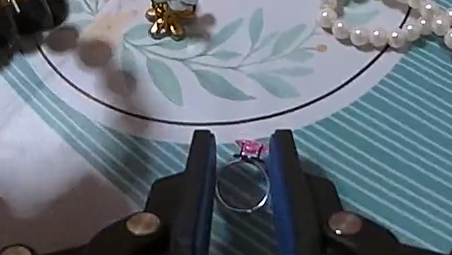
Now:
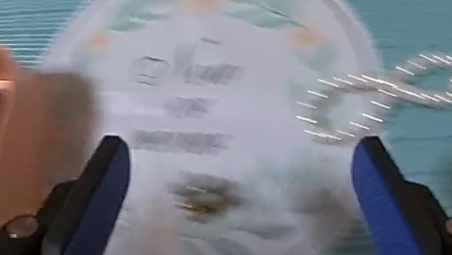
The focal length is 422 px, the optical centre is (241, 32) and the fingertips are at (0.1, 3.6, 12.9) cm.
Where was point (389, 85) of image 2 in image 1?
[430, 13]
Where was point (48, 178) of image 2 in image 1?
out of view
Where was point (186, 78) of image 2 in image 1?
out of view
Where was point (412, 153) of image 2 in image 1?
[412, 93]
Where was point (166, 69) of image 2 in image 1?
out of view
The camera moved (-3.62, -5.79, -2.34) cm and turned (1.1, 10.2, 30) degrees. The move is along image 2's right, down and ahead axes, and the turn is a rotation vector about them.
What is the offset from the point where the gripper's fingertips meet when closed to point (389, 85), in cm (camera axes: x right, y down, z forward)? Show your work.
Same point in image 1: (430, 13)
Lens distortion: significant, but it mostly cancels in the depth
With the camera's turn undone = (430, 13) rotated by (-1.1, -10.2, -30) degrees = (318, -46)
Disparity in y = -46 − 85 = -131 px
Pixels from centre = -46 − 32 = -78 px
Depth = (focal length × move down − pixels from centre × move ahead) ÷ disparity = (422 × (-5.79) − (-78) × (-2.34)) ÷ (-131) = (-2443.38 − 182.52) ÷ (-131) = -2625.9 ÷ (-131) = 20.0 cm
Right of the camera ≈ 7.4 cm
Down from the camera ≈ 2.6 cm
Offset = (right, down, depth) − fingertips = (7.4, 2.6, 20.0) − (0.1, 3.6, 12.9) = (7.3, -1.0, 7.1) cm
Between the fingers? no
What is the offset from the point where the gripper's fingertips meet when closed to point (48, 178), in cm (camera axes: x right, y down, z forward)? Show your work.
Same point in image 1: out of view, so can't triangulate
Depth ≈ 20.3 cm
Right of the camera ≈ -10.5 cm
Down from the camera ≈ 8.0 cm
Offset = (right, down, depth) − fingertips = (-10.5, 8.0, 20.3) − (0.1, 3.6, 12.9) = (-10.6, 4.4, 7.4) cm
Between the fingers? no
